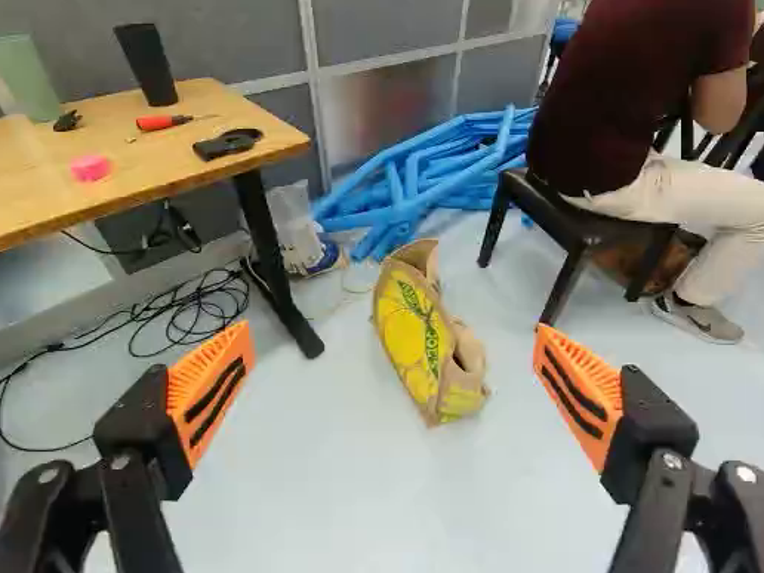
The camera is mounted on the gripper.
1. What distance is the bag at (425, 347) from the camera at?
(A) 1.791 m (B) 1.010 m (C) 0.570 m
(B) 1.010 m
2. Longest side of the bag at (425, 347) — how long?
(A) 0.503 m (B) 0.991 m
(A) 0.503 m
